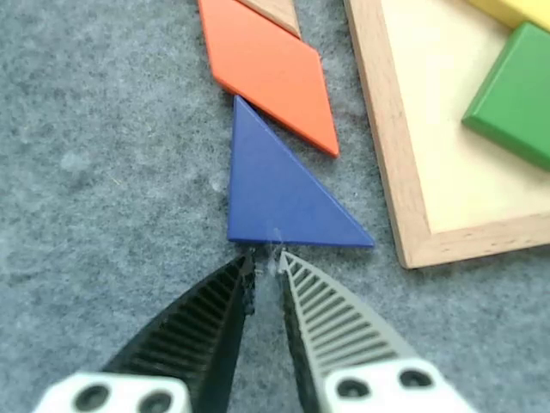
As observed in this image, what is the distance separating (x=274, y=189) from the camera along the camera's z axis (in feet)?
0.404

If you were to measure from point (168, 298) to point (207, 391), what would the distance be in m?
0.058

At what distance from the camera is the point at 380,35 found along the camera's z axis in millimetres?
125

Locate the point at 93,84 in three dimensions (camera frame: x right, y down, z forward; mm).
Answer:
(-65, -43, 138)

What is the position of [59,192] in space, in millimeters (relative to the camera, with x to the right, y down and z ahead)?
(-76, -5, 137)

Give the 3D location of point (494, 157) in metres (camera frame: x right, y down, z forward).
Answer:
(0.071, -0.016, 0.127)

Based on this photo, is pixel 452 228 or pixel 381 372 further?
pixel 452 228

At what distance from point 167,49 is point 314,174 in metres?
0.068

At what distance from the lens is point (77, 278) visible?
0.443 ft

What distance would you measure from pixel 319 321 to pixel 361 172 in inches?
2.36

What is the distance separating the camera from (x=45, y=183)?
0.137m

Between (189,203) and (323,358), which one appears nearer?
(323,358)

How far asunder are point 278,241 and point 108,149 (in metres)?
0.068

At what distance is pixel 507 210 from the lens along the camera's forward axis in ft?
0.412

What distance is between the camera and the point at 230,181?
0.408ft

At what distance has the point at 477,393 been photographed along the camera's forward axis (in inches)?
4.94

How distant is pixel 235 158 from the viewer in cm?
12.4

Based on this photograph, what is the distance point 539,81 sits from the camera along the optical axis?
0.386 feet

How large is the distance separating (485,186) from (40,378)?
16.3 cm

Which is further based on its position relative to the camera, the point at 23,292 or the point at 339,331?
the point at 23,292

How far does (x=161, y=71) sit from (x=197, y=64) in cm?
1.3
